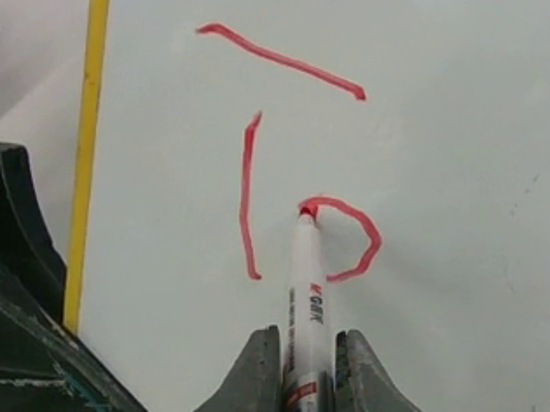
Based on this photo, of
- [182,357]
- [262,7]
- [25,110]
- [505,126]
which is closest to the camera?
[505,126]

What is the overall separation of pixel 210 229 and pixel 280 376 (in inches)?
4.45

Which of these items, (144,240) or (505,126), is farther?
(144,240)

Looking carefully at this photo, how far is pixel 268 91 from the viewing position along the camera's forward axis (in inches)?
8.19

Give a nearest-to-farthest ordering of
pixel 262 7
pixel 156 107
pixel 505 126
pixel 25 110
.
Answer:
pixel 505 126 → pixel 262 7 → pixel 156 107 → pixel 25 110

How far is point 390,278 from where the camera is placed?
0.207 meters

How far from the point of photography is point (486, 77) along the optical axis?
18.0 centimetres

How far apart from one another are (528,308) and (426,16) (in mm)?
78

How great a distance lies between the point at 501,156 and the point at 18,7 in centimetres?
41.7

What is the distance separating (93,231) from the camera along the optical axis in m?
0.252

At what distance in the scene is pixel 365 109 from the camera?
0.196 m

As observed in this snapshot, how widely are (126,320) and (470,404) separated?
0.118 meters

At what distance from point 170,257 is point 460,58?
11.0 centimetres

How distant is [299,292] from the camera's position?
0.154 meters

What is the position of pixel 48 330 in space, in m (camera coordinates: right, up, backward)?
(-0.078, -0.043, -0.262)

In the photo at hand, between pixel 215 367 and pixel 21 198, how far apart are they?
10.7cm

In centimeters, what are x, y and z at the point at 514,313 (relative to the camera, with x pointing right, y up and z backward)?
(6.3, -2.8, -19.3)

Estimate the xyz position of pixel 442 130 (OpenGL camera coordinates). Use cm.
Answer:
(4.2, 1.9, -18.8)

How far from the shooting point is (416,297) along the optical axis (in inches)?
8.06

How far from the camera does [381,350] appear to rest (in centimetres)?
21.5

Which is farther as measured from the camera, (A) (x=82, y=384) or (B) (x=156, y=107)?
(A) (x=82, y=384)

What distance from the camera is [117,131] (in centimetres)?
23.5

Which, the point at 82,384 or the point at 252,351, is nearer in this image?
the point at 252,351
